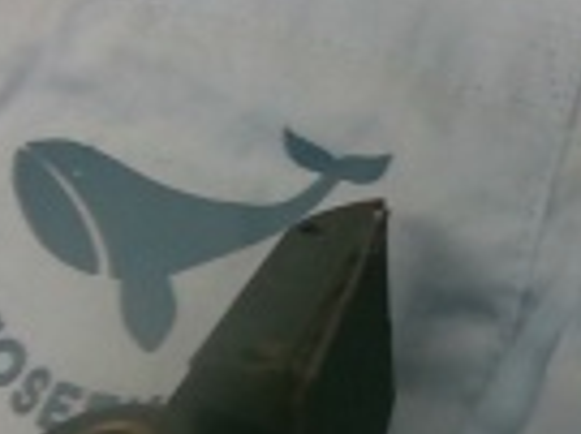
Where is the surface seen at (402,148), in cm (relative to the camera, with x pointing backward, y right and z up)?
(-11.8, 1.4, 0.9)

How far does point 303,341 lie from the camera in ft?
0.24

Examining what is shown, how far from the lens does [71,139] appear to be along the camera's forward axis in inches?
5.09

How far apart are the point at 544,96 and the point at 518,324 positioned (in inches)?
1.19

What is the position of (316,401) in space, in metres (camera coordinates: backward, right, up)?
(-0.071, 0.002, -0.014)

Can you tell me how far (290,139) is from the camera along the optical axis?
0.12m

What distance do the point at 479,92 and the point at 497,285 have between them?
2.6cm

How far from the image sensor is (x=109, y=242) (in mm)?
123

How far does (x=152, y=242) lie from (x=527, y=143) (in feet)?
0.15

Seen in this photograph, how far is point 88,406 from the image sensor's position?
0.378ft

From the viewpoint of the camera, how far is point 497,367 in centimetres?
10.5

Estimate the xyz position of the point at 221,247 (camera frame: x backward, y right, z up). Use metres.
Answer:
(-0.119, -0.008, -0.004)

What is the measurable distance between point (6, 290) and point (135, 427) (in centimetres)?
5.7

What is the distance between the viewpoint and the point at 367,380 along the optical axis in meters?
0.08

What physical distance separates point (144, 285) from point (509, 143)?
0.05 metres

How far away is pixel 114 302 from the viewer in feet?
0.39

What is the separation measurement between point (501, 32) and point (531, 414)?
51mm

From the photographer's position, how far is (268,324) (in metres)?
0.07
